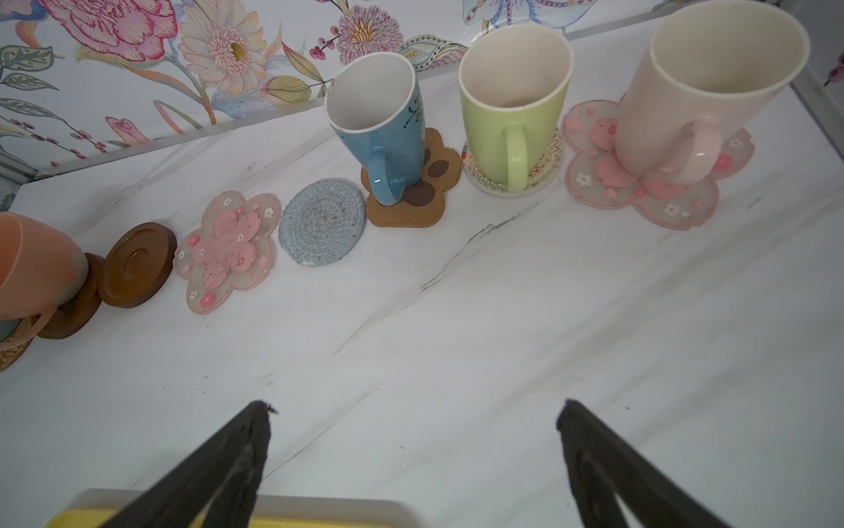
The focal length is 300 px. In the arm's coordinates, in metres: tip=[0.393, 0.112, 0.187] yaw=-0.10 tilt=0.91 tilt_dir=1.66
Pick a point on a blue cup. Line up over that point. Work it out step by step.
Blue cup: at (373, 100)
Going straight down, the gripper lands at: (458, 400)
Error right in the image ≈ -0.054 m
Error up in the image ≈ 0.245 m
Image right, in the arm's axes = (cos(yaw), sin(yaw)) = (cos(-0.10), sin(-0.10)) = (0.995, -0.100)
Image up, in the arm's axes = (-sin(yaw), cos(yaw)) = (0.100, 0.995)
Move = error right · image right + error up · image up = -0.054 · (0.995, -0.100) + 0.245 · (0.100, 0.995) = (-0.029, 0.249) m
Target = tip + move = (0.393, 0.112) + (-0.029, 0.249) = (0.364, 0.361) m
Length of the move = √((-0.029)² + 0.249²) = 0.251 m
Already lined up (within 0.02 m)? 0.251 ≥ 0.02, so no
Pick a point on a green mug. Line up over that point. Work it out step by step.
Green mug: at (517, 67)
Going straight down, the gripper lands at: (458, 400)
Error right in the image ≈ 0.077 m
Error up in the image ≈ 0.244 m
Image right, in the arm's axes = (cos(yaw), sin(yaw)) = (cos(-0.10), sin(-0.10)) = (0.995, -0.100)
Image up, in the arm's axes = (-sin(yaw), cos(yaw)) = (0.100, 0.995)
Move = error right · image right + error up · image up = 0.077 · (0.995, -0.100) + 0.244 · (0.100, 0.995) = (0.101, 0.235) m
Target = tip + move = (0.393, 0.112) + (0.101, 0.235) = (0.494, 0.347) m
Length of the move = √(0.101² + 0.235²) = 0.256 m
Already lined up (within 0.02 m)? 0.256 ≥ 0.02, so no
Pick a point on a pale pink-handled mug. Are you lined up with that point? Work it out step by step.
Pale pink-handled mug: at (728, 50)
Going straight down, the gripper lands at: (458, 400)
Error right in the image ≈ 0.220 m
Error up in the image ≈ 0.215 m
Image right, in the arm's axes = (cos(yaw), sin(yaw)) = (cos(-0.10), sin(-0.10)) = (0.995, -0.100)
Image up, in the arm's axes = (-sin(yaw), cos(yaw)) = (0.100, 0.995)
Move = error right · image right + error up · image up = 0.220 · (0.995, -0.100) + 0.215 · (0.100, 0.995) = (0.240, 0.192) m
Target = tip + move = (0.393, 0.112) + (0.240, 0.192) = (0.633, 0.304) m
Length of the move = √(0.240² + 0.192²) = 0.307 m
Lined up (within 0.02 m)? 0.307 ≥ 0.02, so no
